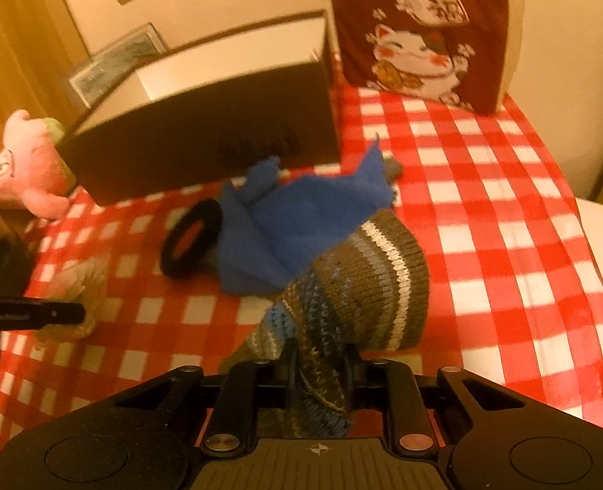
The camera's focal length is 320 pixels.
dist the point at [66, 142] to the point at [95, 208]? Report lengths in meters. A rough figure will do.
0.12 m

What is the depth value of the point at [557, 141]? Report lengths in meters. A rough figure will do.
0.61 m

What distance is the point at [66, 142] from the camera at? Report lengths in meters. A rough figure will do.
0.31 m

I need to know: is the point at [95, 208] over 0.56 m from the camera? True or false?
false

